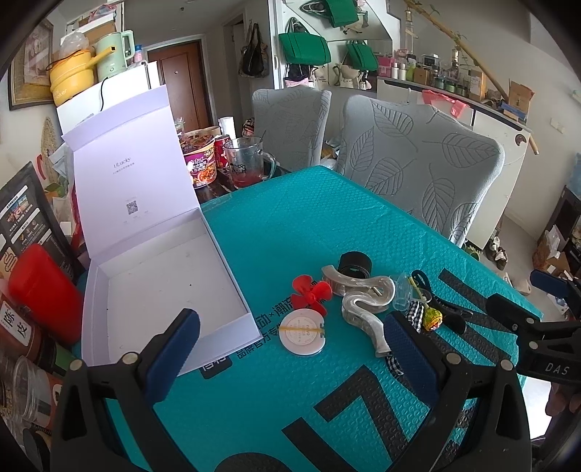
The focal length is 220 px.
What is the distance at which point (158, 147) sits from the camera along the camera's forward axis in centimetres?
31.0

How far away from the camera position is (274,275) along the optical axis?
0.992ft

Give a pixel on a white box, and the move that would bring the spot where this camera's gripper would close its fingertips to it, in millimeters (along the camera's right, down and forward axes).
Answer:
[160, 291], offset (-189, 31, 153)

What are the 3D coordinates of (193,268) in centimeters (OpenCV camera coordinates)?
(-14.4, 3.5, 31.3)

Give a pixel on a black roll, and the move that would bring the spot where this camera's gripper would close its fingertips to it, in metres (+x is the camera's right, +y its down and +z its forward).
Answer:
(355, 262), offset (0.079, -0.015, 0.128)

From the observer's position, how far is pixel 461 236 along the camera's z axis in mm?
407

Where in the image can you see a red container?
(44, 291)

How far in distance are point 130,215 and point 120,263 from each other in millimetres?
86

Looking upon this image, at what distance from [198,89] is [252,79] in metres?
1.667

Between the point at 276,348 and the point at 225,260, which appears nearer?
the point at 276,348

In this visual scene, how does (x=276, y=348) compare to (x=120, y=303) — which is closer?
(x=276, y=348)

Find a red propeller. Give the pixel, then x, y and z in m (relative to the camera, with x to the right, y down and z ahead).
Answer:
(311, 292), at (0.025, 0.053, 0.246)

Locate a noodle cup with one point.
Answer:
(200, 163)

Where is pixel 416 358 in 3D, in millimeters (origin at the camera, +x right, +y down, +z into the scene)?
(49, 43, 68)

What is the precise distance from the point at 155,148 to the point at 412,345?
1.376ft

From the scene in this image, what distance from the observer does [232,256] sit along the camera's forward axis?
1.084 ft

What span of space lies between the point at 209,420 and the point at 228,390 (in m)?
0.042

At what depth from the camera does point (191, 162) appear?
1.395 feet

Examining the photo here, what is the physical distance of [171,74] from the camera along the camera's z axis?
2396mm

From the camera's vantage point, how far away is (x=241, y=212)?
0.404 meters

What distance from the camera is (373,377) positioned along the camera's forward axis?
191mm

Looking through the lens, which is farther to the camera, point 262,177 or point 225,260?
point 262,177

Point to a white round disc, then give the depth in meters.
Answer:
[302,336], 0.223 meters
